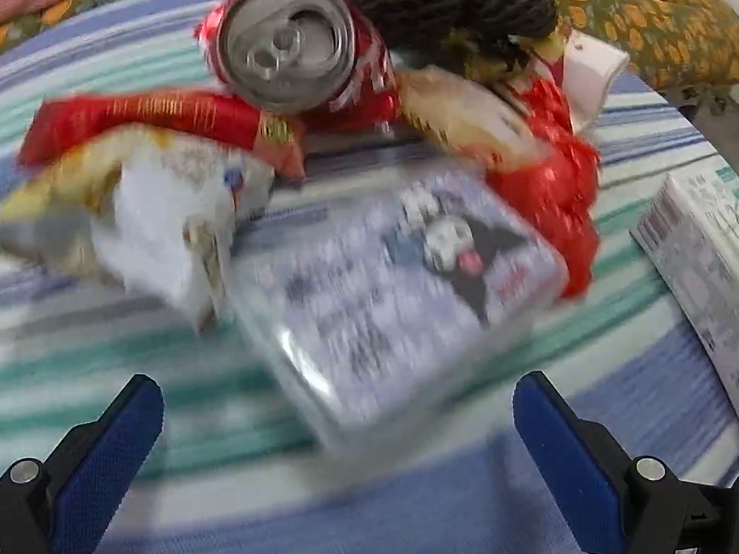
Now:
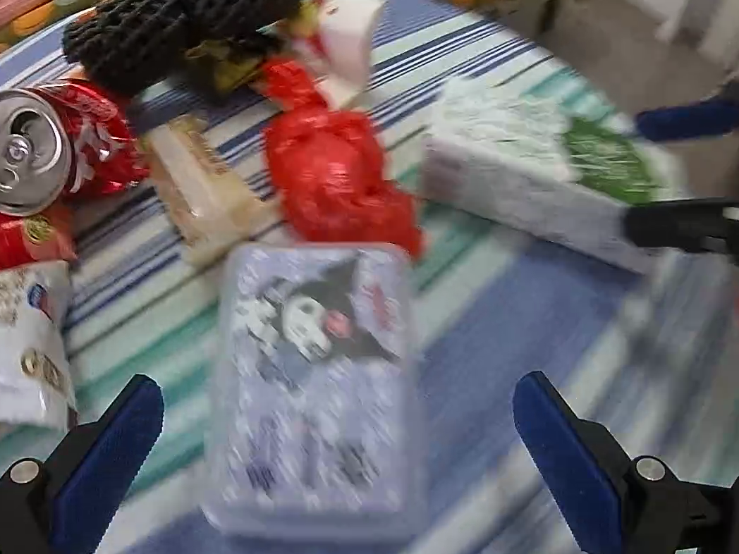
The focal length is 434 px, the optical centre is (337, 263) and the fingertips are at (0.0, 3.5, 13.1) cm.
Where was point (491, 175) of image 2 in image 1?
[695, 238]
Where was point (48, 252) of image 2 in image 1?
[272, 155]
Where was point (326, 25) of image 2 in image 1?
[573, 57]
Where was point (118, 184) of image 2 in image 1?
[375, 121]
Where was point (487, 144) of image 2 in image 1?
[708, 212]
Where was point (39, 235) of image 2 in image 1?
[275, 135]
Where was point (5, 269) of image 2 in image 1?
[213, 140]
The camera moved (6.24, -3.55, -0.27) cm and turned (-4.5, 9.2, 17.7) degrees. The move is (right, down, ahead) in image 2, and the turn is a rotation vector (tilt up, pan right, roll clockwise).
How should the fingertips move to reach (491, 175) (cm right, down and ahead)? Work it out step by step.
Same point in image 1: (695, 238)
Lens distortion: too large to triangulate
Estimated depth ≈ 15.6 cm
Right of the camera ≈ 5.9 cm
Down from the camera ≈ -3.4 cm
From the fingertips = (right, down, depth) - fingertips = (5.9, -3.4, 15.6) - (0.0, 3.5, 13.1) = (5.9, -6.9, 2.5) cm
If I closed now, would that point be between the fingertips? no
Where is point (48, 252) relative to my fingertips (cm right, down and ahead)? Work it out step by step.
Same point in image 1: (272, 155)
Lens distortion: too large to triangulate
Estimated depth ≈ 15.4 cm
Right of the camera ≈ -12.2 cm
Down from the camera ≈ -0.4 cm
From the fingertips = (right, down, depth) - fingertips = (-12.2, -0.4, 15.4) - (0.0, 3.5, 13.1) = (-12.2, -3.9, 2.3) cm
If I closed now, would that point be between the fingertips? no
